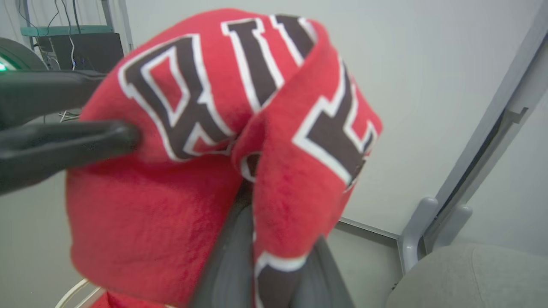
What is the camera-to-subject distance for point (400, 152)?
51.4 cm

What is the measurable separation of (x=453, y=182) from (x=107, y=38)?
1948mm

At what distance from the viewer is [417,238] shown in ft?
1.96

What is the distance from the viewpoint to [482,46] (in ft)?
1.21

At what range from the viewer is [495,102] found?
399mm

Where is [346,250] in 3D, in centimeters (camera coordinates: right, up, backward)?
(23.7, -31.7, -66.2)

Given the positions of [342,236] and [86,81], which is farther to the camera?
[342,236]

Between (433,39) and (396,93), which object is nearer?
(433,39)

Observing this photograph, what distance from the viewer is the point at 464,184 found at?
49.8cm

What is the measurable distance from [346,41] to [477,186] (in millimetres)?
473

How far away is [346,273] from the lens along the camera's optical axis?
59.7cm

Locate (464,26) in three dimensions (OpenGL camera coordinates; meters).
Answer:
(0.357, 0.235, -0.366)

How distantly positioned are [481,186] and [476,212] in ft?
0.27

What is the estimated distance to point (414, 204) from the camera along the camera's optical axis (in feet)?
1.85

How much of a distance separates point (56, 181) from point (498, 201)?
1.45 m

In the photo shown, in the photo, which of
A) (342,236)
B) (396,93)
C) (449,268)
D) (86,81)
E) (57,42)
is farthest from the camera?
(57,42)

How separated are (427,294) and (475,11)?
0.49 meters

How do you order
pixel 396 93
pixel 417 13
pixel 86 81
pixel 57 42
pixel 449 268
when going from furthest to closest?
1. pixel 57 42
2. pixel 396 93
3. pixel 417 13
4. pixel 449 268
5. pixel 86 81

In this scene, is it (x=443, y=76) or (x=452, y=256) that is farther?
(x=443, y=76)

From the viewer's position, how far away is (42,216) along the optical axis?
25.47 inches

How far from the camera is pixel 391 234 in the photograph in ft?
2.09

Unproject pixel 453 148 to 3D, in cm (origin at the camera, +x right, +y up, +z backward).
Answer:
(41.7, 0.8, -46.6)

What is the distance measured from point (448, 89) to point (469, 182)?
247mm
